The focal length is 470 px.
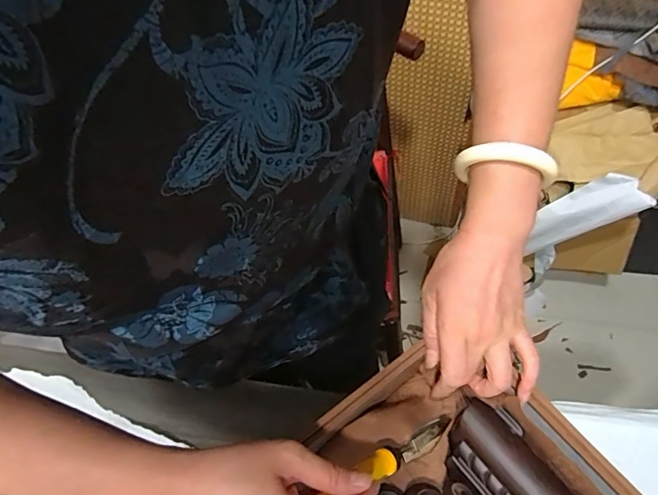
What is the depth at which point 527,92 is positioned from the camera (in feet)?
1.165

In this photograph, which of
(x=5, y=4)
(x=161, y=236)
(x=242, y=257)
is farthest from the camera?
(x=242, y=257)

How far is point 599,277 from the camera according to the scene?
143.3 centimetres

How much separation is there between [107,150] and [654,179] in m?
1.147

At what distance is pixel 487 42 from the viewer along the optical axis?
36.1 cm

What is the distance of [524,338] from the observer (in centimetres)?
38.0

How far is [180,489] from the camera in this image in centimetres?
29.2

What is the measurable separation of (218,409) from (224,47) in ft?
1.566

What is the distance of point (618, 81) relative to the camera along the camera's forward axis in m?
1.017

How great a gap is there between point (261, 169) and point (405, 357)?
0.863ft

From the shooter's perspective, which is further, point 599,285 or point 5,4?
point 599,285

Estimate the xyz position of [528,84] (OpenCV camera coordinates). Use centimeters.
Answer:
(14.9, -11.9, 35.3)

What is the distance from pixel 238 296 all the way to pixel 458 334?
184 millimetres

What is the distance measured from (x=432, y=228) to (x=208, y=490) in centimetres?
134.7

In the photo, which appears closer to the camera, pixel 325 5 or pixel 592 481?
pixel 325 5

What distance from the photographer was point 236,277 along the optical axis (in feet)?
0.903

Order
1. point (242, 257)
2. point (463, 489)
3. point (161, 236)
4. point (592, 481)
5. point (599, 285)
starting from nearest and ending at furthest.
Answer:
point (161, 236) < point (242, 257) < point (592, 481) < point (463, 489) < point (599, 285)

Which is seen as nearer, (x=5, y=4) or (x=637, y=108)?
(x=5, y=4)

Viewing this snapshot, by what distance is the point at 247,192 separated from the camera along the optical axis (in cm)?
21.9

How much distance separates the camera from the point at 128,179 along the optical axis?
0.639ft

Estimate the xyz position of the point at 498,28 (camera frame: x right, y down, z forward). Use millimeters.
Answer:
(124, -157, 351)

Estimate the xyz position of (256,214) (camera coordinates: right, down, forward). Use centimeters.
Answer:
(-3.4, -1.5, 23.3)

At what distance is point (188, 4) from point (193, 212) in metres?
0.087
